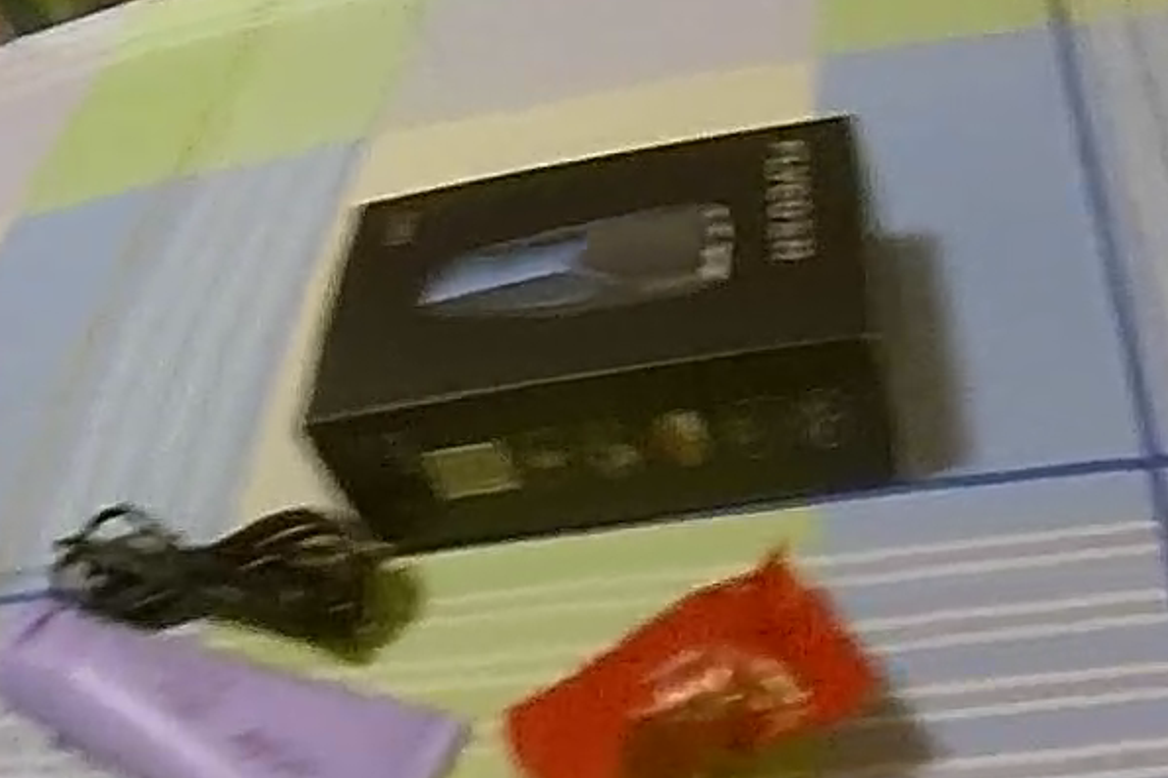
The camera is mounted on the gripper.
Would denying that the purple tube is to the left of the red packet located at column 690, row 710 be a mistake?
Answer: Yes.
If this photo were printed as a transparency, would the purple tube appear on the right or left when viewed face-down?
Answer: Right.
